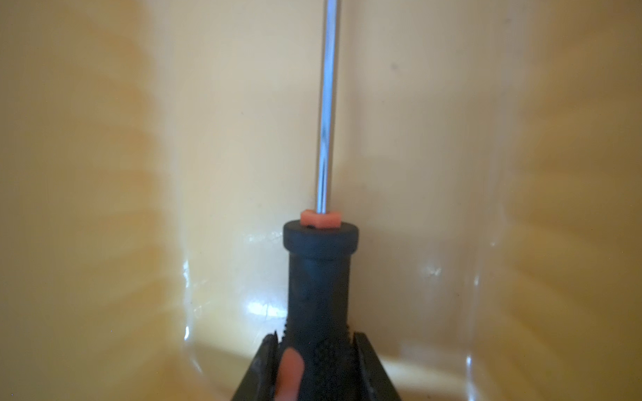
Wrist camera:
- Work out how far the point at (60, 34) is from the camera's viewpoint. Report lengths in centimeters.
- 7.4 centimeters
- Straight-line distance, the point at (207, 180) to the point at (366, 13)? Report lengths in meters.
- 0.089 meters
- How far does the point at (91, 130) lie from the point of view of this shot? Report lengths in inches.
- 3.2 inches
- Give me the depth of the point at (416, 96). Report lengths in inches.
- 3.4 inches
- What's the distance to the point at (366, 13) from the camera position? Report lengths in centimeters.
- 8.6 centimeters
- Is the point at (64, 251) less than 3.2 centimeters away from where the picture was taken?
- no
